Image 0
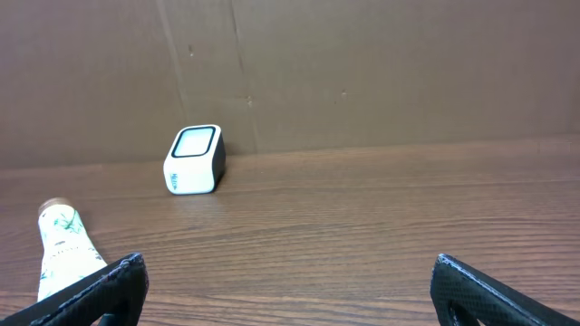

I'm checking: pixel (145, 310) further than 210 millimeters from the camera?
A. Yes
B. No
A.
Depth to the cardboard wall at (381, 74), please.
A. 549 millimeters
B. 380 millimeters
A.
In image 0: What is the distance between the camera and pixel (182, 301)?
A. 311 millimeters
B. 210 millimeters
A.
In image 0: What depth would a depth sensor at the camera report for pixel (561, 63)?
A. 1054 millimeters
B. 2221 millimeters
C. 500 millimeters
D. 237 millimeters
C.
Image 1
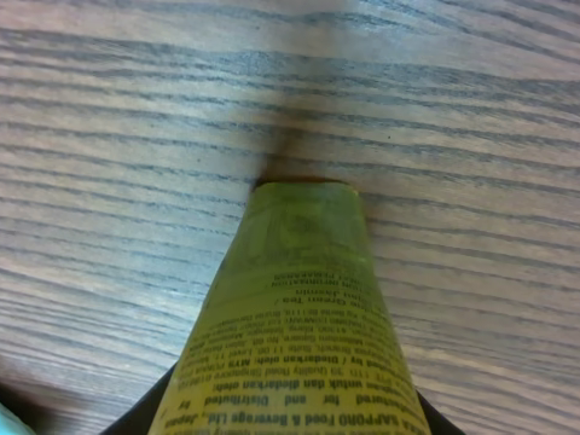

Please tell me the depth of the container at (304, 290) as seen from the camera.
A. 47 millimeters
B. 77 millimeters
B.
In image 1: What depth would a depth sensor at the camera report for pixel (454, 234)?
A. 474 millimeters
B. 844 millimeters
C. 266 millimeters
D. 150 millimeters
D.
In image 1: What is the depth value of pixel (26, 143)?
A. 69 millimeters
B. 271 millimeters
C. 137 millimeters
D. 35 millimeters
C.
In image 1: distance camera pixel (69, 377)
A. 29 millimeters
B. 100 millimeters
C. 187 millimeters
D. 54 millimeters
C.
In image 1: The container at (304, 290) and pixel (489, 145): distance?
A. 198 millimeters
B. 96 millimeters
B.
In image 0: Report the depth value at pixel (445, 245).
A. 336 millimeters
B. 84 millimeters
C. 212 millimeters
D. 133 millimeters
A.
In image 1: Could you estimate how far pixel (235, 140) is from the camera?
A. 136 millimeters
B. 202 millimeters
A.
